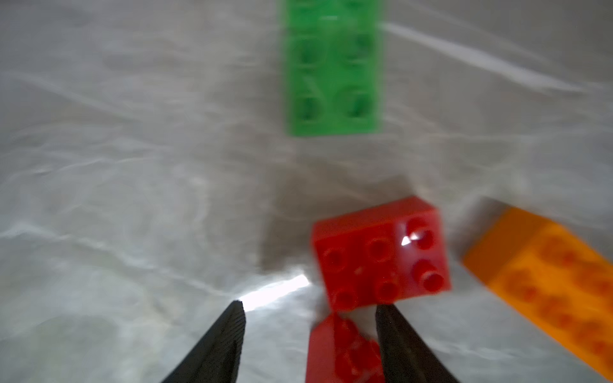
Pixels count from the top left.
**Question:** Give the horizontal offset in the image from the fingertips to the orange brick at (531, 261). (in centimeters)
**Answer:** right: 8.0 cm

